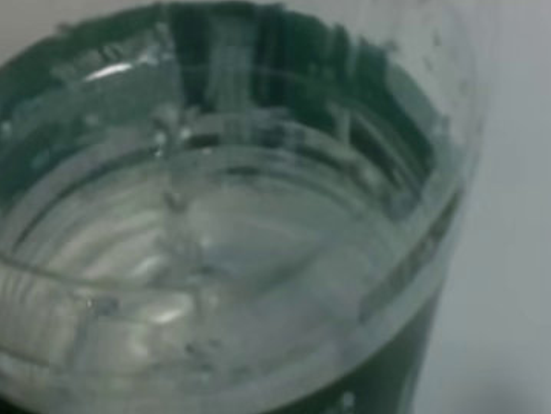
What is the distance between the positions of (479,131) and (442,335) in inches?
1.97

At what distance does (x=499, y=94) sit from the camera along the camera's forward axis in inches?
7.95

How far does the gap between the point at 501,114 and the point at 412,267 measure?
0.049 meters

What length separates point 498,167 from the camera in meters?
0.190

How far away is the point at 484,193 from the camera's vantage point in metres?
0.186

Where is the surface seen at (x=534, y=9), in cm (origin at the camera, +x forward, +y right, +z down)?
(21.7, 6.2, -4.7)

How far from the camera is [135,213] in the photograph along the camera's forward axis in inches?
6.57

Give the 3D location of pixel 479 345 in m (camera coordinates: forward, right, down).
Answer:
(0.167, 0.037, 0.025)

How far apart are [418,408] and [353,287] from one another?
0.079ft

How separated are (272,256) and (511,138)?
0.065 metres

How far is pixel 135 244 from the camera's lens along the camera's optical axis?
0.163 m

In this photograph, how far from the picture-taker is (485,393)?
0.161 metres

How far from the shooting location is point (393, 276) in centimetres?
16.6

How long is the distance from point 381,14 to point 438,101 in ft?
0.101

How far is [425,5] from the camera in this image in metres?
0.221

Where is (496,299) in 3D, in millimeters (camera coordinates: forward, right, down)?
(172, 42, 18)

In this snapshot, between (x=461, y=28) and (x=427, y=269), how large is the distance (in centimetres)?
7.0

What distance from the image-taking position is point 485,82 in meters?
0.204
